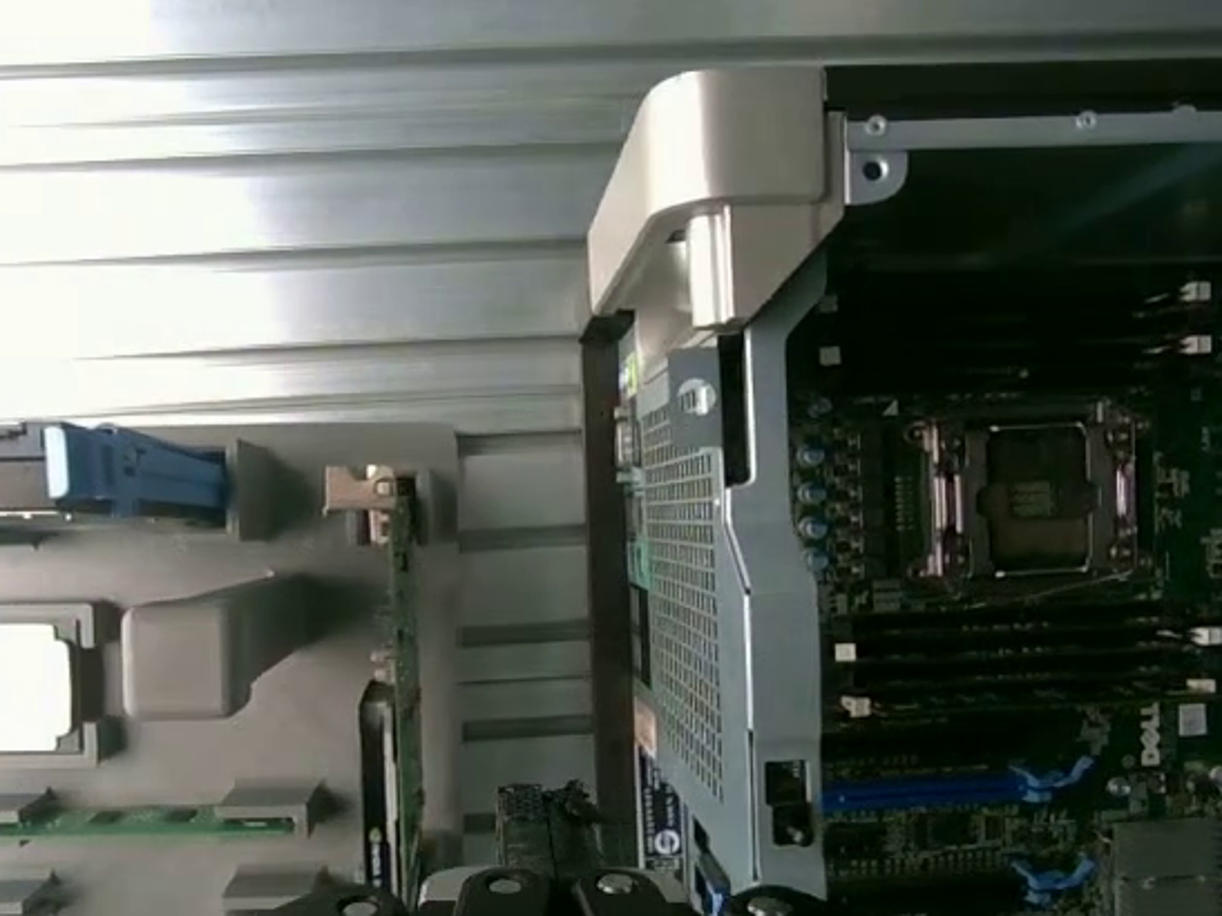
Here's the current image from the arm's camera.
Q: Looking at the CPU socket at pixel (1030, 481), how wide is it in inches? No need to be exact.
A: 3 inches
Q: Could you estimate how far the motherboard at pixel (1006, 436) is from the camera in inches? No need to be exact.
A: 14 inches
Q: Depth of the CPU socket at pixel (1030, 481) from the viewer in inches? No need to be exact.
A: 14 inches
